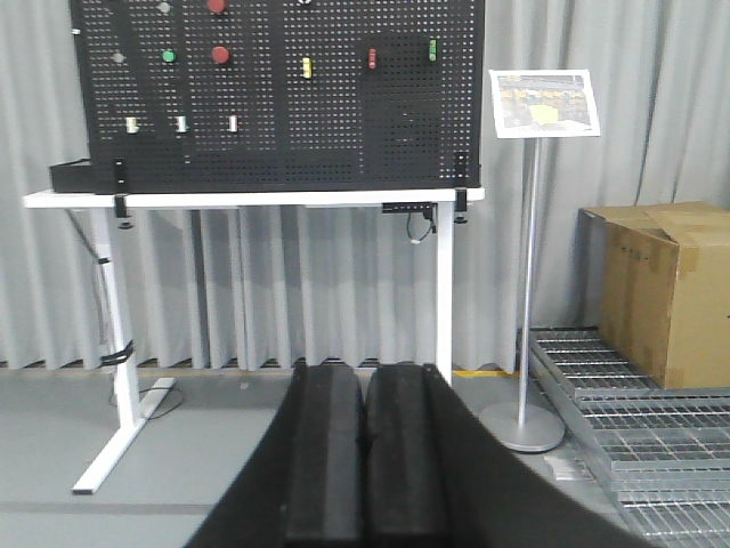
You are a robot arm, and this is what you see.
I'm wondering how far pixel 659,434 is from pixel 219,254. (Unit: m) Just the number. Answer: 1.6
What is the distance between the camera and pixel 662,211 in m? Just the number. Answer: 2.0
Is pixel 219,254 nearer than 5.3 metres to the camera or not? Return a boolean. Answer: True
Tell me how much more distant pixel 236,369 is than pixel 84,73. (Unit: m) Just the number. Answer: 0.9
At what distance from the camera does pixel 659,434 appear in m? Just the number. Answer: 1.6
Estimate the distance between the camera and pixel 480,254. (Unit: m) Just the number. Answer: 2.2
For this image, determine the depth of pixel 499,54. (Unit: m) Just the number. Answer: 2.1
